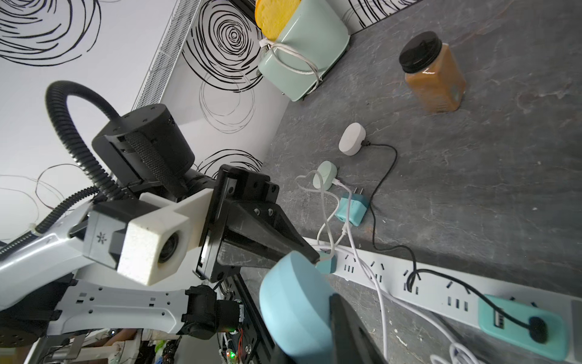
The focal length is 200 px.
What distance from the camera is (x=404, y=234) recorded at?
0.973ft

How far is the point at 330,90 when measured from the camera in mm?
616

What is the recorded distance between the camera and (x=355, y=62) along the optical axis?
22.61 inches

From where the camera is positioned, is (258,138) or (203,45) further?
(258,138)

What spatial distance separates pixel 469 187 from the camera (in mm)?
272

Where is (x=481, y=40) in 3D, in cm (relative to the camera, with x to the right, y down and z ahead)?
(30.8, -21.0, 32.7)

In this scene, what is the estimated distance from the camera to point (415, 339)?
229 millimetres

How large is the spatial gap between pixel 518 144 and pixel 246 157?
2.419 ft

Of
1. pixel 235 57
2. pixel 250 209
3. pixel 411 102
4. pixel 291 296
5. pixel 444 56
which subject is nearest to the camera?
pixel 291 296

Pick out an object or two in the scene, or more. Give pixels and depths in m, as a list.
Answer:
- mint case [326,173]: 0.426 m
- loose teal adapter [358,212]: 0.338 m
- white case [352,143]: 0.427 m
- headset [296,308]: 0.072 m

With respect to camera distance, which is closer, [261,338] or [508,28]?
[261,338]

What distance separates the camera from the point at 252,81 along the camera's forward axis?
764mm

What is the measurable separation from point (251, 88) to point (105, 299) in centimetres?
68.4

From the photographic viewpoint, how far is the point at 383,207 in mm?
335

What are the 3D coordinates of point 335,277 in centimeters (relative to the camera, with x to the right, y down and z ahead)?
(7.3, 14.6, 32.9)

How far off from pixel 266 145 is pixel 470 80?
65.6 centimetres

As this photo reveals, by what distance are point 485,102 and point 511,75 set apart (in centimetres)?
4.1

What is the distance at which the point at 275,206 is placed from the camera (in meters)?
0.179
